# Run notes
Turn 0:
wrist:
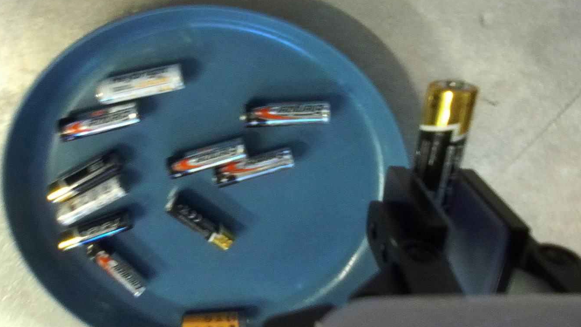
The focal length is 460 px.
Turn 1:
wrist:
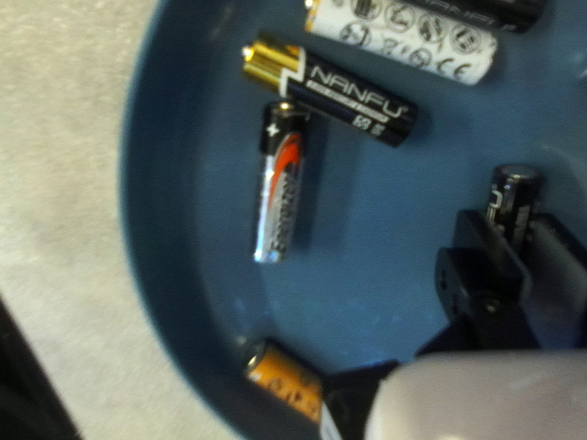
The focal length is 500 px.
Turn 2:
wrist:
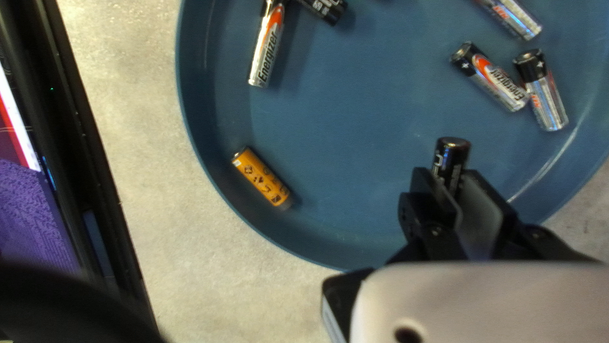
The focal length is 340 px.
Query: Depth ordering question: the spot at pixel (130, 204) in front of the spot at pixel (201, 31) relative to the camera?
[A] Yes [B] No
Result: B
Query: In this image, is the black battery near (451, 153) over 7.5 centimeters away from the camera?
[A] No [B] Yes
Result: B
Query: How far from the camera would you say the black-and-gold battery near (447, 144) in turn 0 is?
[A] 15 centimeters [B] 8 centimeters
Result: A
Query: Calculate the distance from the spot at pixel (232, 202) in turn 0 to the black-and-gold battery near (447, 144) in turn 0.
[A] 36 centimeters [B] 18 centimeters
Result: B
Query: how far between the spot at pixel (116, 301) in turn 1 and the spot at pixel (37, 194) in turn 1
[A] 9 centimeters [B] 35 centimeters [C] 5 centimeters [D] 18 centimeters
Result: C
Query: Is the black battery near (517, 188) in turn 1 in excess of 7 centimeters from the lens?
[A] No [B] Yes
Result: B
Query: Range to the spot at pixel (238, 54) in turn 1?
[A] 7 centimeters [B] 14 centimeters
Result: B
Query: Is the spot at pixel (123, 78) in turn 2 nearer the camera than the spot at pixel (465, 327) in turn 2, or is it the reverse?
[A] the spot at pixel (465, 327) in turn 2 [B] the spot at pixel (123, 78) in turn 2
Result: A
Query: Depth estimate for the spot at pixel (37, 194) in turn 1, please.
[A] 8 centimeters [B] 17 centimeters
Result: B
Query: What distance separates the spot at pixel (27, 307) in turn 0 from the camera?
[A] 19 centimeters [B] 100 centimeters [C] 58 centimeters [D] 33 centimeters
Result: D
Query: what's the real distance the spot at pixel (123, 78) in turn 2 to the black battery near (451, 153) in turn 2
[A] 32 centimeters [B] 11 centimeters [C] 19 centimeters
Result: C
